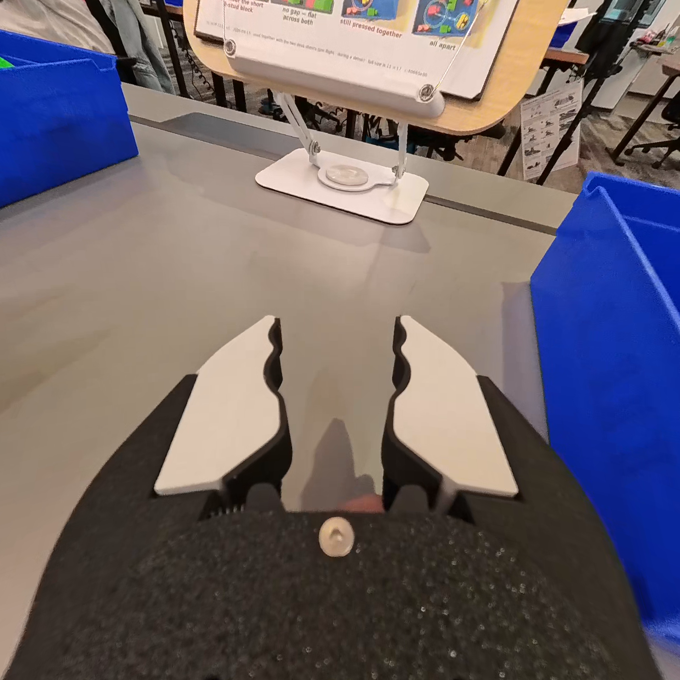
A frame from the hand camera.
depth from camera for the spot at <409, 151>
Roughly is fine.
179 centimeters
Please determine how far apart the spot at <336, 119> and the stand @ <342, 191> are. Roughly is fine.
301 centimeters
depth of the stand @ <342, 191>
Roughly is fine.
39 centimeters
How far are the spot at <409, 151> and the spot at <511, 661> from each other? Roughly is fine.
218 centimeters
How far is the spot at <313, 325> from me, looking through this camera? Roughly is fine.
24 centimeters
